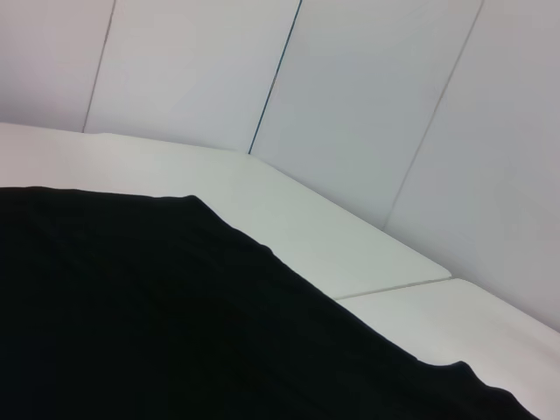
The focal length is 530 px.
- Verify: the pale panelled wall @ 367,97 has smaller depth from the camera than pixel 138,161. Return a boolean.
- false
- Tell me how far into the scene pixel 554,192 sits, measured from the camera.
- 33.6in
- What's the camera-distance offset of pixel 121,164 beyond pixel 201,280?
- 11.1in
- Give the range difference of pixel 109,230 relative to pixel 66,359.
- 8.4in
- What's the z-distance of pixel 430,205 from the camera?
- 38.7in
